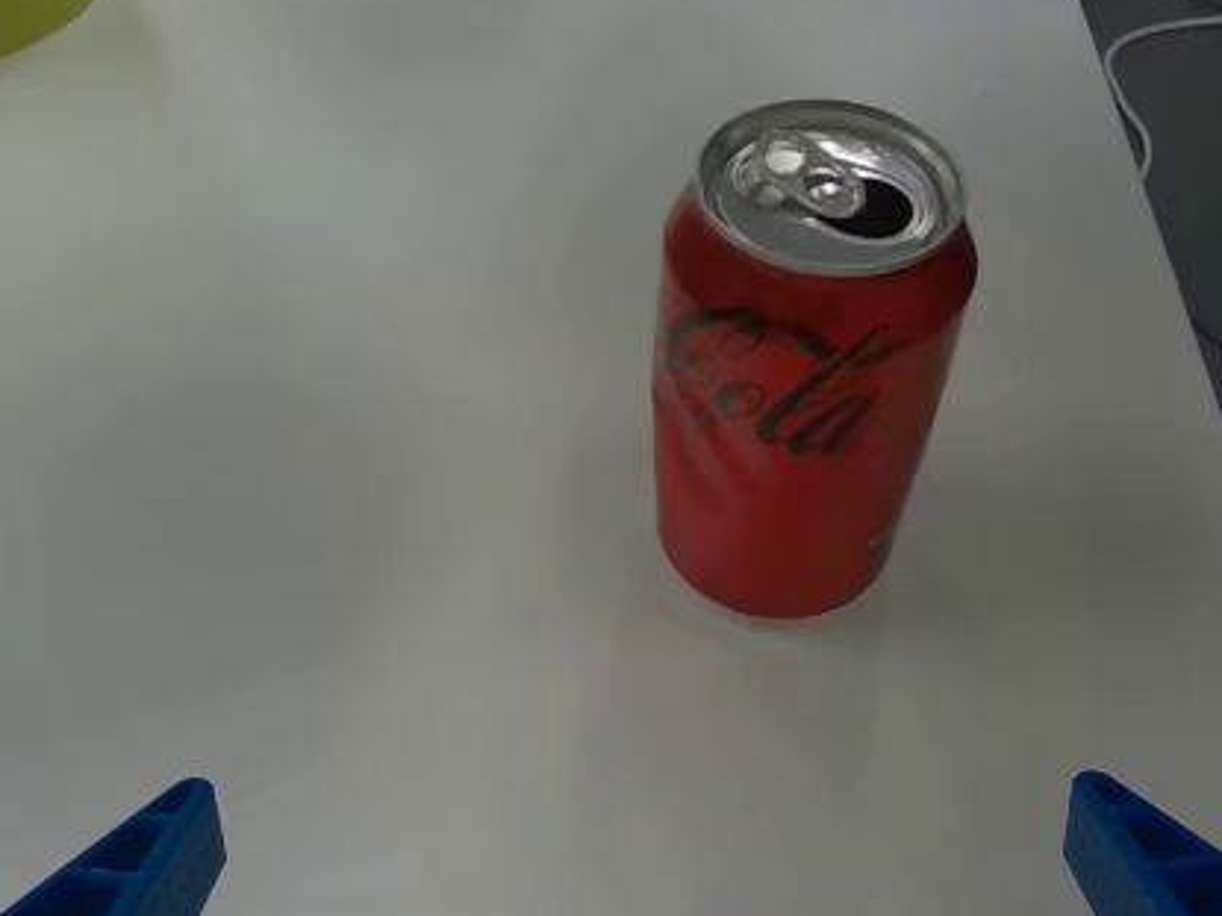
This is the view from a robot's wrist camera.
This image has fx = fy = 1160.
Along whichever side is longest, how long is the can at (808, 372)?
Maybe 0.130 m.
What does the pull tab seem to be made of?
Shiny metal, likely aluminium.
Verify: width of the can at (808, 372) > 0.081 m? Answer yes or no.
no
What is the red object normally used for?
It is used to hold a soft drink.
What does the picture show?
An opened red cola can stands on a white table, with two blue gripper fingers at the bottom corners and part of a yellow-green object at the top left.
